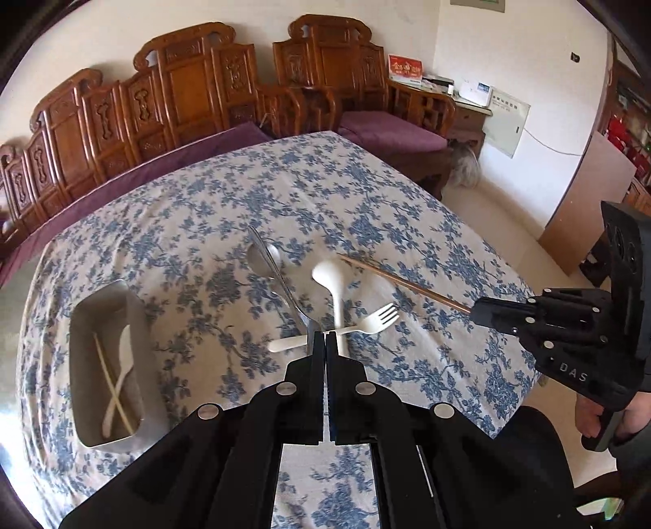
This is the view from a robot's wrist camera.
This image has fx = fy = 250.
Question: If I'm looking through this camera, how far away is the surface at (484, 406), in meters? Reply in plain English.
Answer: Seen from the camera, the surface at (484, 406) lies at a depth of 0.220 meters.

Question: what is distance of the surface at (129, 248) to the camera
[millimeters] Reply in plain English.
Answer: Relative to the camera, the surface at (129, 248) sits at a depth of 366 millimeters.

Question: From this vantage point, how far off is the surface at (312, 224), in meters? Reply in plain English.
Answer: The surface at (312, 224) is at a depth of 0.400 meters.

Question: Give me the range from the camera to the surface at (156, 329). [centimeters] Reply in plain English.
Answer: In this image, the depth of the surface at (156, 329) is roughly 27.2 centimeters.

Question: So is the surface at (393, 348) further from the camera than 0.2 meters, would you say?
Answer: yes

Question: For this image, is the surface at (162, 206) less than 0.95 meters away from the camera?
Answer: yes

